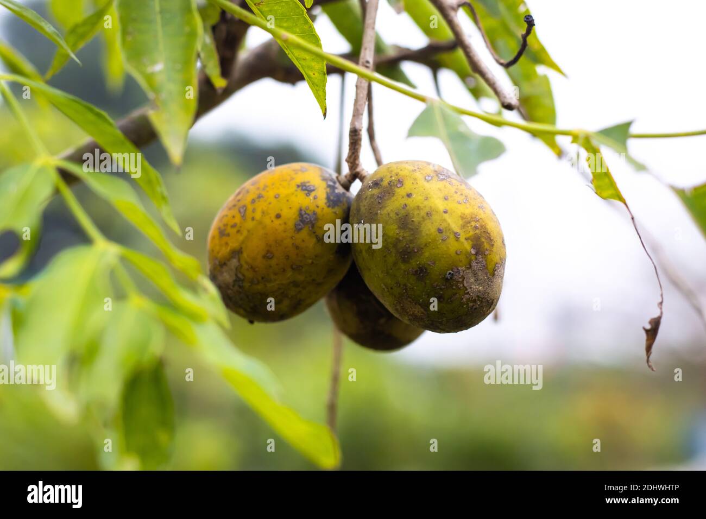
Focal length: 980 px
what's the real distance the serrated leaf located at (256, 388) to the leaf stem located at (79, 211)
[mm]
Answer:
97 millimetres
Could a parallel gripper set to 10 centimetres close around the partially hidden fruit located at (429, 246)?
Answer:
yes
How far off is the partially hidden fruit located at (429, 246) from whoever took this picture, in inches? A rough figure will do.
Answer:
13 inches
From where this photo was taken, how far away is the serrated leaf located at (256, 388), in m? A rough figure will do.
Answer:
0.34 metres
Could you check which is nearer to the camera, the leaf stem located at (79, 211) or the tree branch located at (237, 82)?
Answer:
the leaf stem
